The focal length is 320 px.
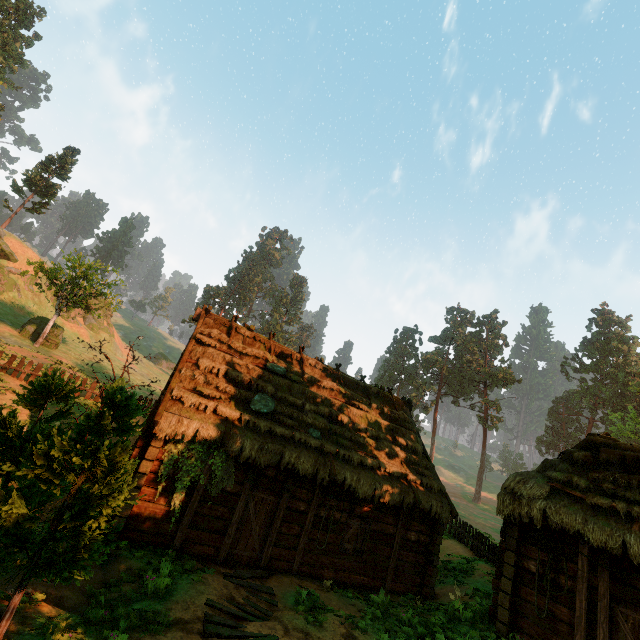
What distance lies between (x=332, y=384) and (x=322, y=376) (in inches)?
26.7

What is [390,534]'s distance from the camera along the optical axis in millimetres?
12477

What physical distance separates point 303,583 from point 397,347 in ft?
193

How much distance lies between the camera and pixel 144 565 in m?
7.94

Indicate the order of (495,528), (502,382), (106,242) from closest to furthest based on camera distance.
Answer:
(495,528) → (502,382) → (106,242)

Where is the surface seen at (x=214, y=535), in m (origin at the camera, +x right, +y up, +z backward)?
(-3.22, -6.59, -9.78)

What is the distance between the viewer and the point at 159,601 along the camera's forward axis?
6.69 m

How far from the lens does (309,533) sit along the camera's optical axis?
11109mm

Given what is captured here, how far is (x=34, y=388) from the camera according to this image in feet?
18.8

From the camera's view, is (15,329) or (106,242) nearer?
(15,329)

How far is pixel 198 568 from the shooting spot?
856cm

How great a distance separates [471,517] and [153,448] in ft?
133

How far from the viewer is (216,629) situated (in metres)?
6.18

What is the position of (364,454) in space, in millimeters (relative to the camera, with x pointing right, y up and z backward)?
(1815, -5487, -13055)

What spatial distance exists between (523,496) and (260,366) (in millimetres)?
10295

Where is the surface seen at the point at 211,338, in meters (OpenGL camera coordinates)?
(-4.53, -0.77, -13.38)

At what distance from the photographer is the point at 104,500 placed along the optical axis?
4477mm

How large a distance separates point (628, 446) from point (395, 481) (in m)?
7.70

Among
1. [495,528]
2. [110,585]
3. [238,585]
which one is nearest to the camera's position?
[110,585]

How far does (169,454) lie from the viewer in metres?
9.61

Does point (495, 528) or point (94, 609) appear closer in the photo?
point (94, 609)

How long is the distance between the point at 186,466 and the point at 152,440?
1309 mm

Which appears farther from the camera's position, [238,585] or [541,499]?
[541,499]
